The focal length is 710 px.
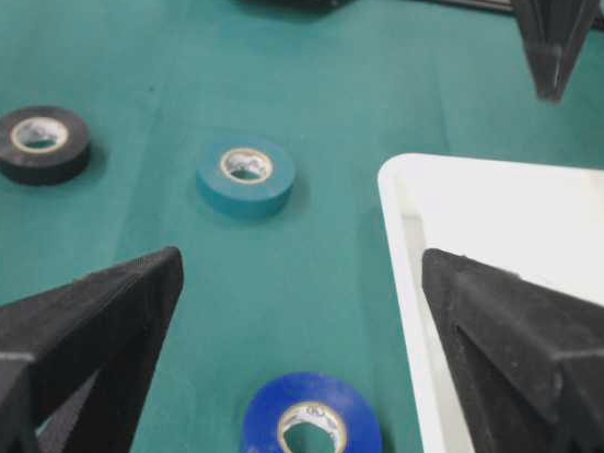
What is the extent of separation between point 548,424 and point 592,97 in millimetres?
636

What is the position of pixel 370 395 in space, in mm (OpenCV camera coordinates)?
(39, 95, 399)

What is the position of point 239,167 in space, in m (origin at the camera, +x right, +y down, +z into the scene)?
(-0.045, -0.042, 0.508)

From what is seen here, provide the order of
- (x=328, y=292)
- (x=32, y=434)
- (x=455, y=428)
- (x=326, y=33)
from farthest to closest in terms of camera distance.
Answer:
(x=326, y=33) → (x=328, y=292) → (x=455, y=428) → (x=32, y=434)

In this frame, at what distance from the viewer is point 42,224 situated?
17.76 inches

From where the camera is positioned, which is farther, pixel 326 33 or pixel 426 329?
pixel 326 33

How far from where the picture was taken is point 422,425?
351 mm

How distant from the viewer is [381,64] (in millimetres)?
646

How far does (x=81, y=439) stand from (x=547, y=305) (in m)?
0.08

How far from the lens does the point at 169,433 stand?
1.201 ft

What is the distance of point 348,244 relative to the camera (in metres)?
0.48

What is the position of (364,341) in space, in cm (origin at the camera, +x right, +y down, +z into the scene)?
(3.8, 6.9, 42.5)

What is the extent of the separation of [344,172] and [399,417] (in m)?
0.20

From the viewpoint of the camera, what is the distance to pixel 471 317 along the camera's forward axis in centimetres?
12.2

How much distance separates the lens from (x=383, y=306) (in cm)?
44.5

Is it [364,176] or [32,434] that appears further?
[364,176]

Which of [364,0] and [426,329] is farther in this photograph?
[364,0]

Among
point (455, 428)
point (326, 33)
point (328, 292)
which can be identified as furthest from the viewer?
point (326, 33)

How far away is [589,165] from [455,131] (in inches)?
4.49

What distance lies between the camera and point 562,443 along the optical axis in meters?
0.09

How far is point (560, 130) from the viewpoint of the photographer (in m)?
0.61

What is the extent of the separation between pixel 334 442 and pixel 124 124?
0.953ft

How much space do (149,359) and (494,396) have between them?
0.209ft
